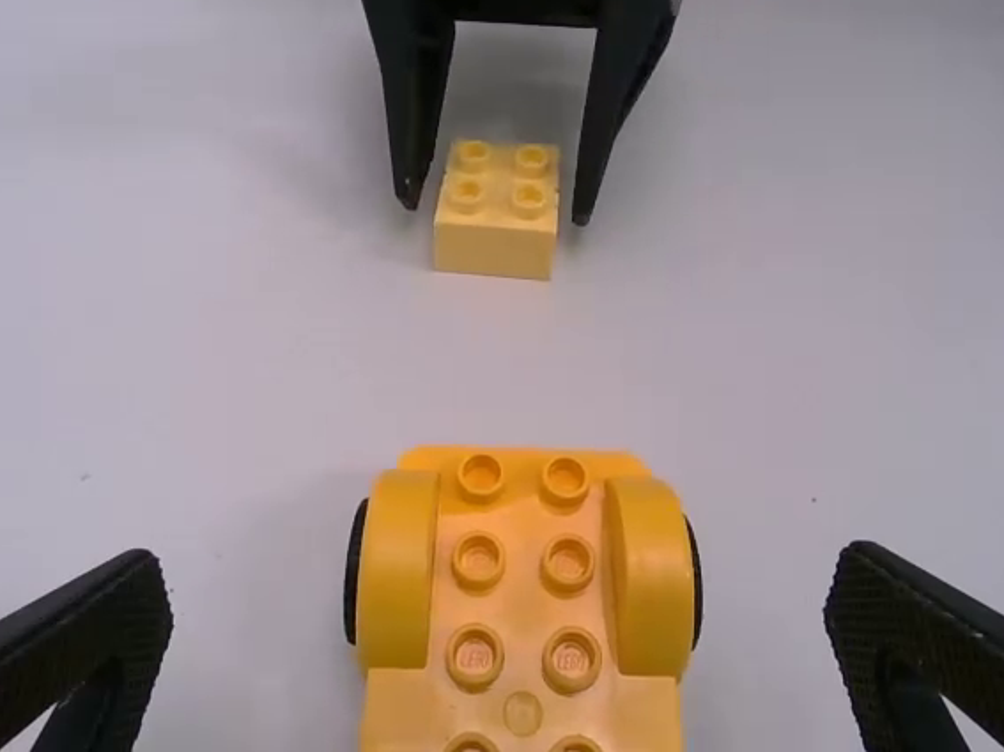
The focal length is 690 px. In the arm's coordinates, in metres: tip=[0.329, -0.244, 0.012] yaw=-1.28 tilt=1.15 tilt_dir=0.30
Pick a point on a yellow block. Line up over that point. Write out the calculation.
Yellow block: pixel (558, 544)
Spot straight below the gripper: (503, 640)
Gap right in the picture ~ 0.010 m
Gap up in the picture ~ 0.016 m
Picture right, in the arm's axes = (cos(yaw), sin(yaw)) = (cos(-1.28), sin(-1.28)) = (0.287, -0.958)
Picture up, in the arm's axes = (-sin(yaw), cos(yaw)) = (0.958, 0.287)
Move = gap right * picture right + gap up * picture up = 0.010 * (0.287, -0.958) + 0.016 * (0.958, 0.287) = (0.018, -0.005) m
Goal = tip + move = (0.329, -0.244) + (0.018, -0.005) = (0.347, -0.249) m
Distance to move = sqrt(0.018**2 + (-0.005)**2) = 0.019 m
Lined up already (within 0.02 m)? 0.019 < 0.02, so yes
